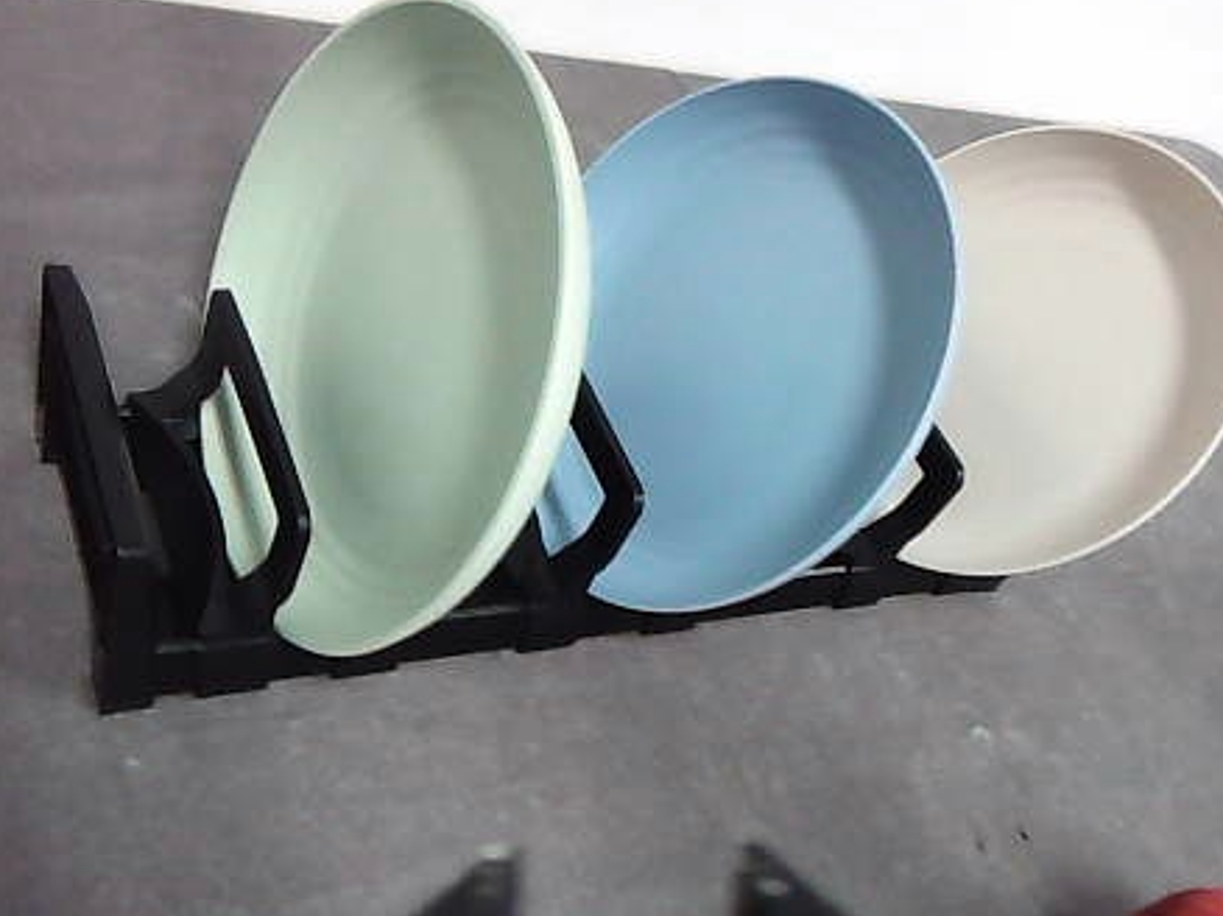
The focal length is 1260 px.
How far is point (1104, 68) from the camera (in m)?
0.915
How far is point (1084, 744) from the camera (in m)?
0.556
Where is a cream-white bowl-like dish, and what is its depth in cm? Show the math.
Pixel: (1090, 303)
Opposite edges: (1068, 562), (1111, 132)
Span in pixels = sqrt((1111 - 1068)**2 + (562 - 132)**2) = 432 px
Physical span ~ 18.6 cm
Depth = focal length * physical span / span in pixels = 1260 * 18.6 / 432 = 54.2 cm
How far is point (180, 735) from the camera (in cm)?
40.6
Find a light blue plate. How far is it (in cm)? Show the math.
Pixel: (763, 339)
Opposite edges: (723, 606), (795, 78)
Span in pixels = sqrt((795 - 723)**2 + (606 - 78)**2) = 533 px
Physical span ~ 19.2 cm
Depth = focal length * physical span / span in pixels = 1260 * 19.2 / 533 = 45.4 cm
